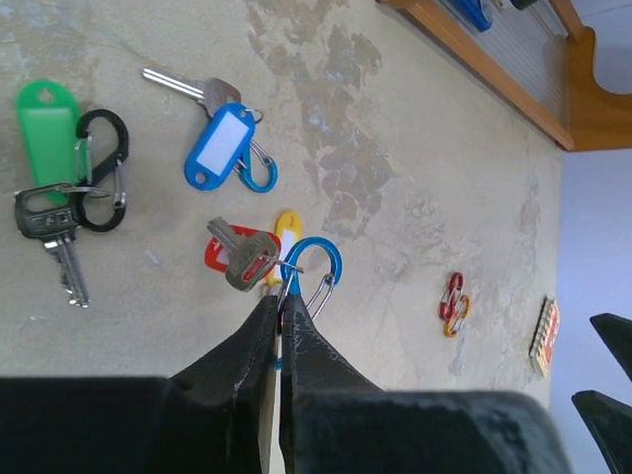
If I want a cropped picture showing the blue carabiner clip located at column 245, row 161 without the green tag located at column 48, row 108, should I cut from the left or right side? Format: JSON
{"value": "left"}
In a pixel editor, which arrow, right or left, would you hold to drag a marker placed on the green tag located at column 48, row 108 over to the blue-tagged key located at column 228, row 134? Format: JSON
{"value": "right"}
